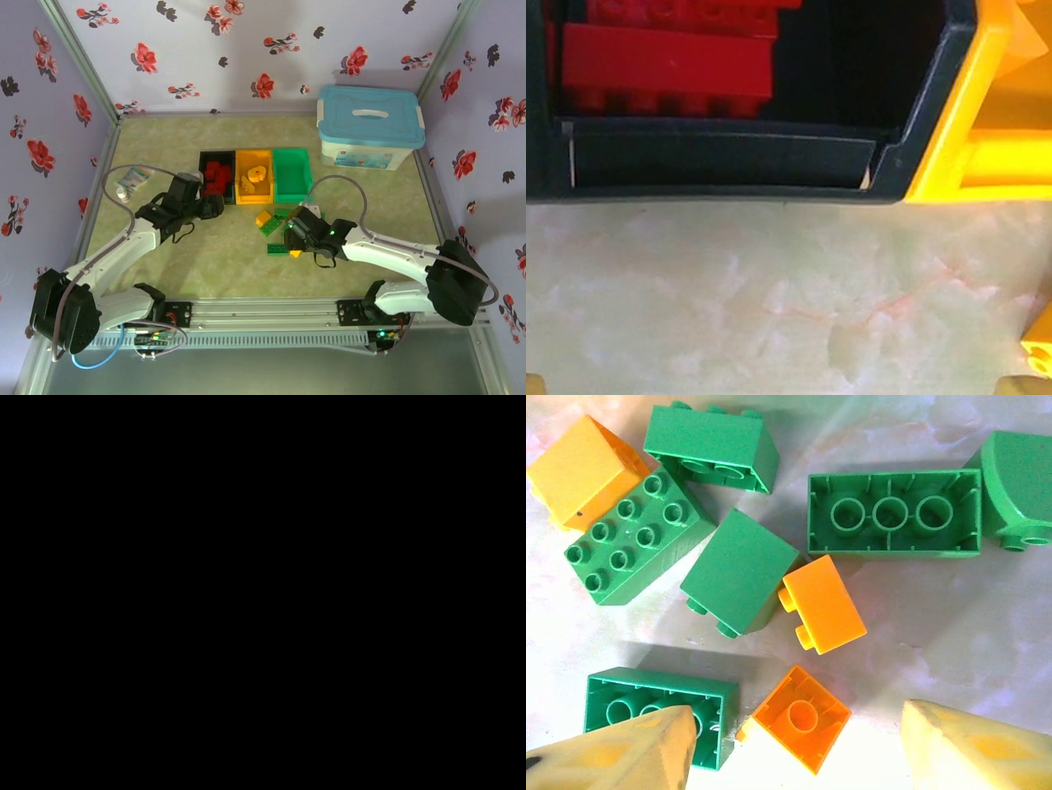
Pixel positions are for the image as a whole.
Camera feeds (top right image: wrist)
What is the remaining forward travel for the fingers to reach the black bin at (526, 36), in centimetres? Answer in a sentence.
In the gripper's forward direction, the gap from the tips to the black bin at (526, 36) measures 6.9 centimetres.
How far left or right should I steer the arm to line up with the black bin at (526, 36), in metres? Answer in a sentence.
The horizontal offset in the image from the tool tip to the black bin at (526, 36) is 0.057 metres to the left.
